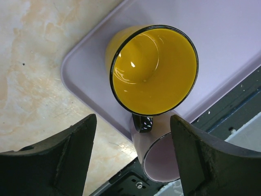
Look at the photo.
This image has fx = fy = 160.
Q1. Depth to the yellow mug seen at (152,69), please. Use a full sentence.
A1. Relative to the camera, the yellow mug seen at (152,69) sits at a depth of 228mm.

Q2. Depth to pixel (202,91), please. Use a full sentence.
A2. Relative to the camera, pixel (202,91) sits at a depth of 279mm.

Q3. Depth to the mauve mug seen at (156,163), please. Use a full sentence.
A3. Relative to the camera, the mauve mug seen at (156,163) sits at a depth of 234mm.

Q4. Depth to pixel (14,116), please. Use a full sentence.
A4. Relative to the camera, pixel (14,116) sits at a depth of 217mm.

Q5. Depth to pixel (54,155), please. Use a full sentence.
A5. Relative to the camera, pixel (54,155) sits at a depth of 73mm.

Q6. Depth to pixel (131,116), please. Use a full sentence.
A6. Relative to the camera, pixel (131,116) sits at a depth of 263mm.

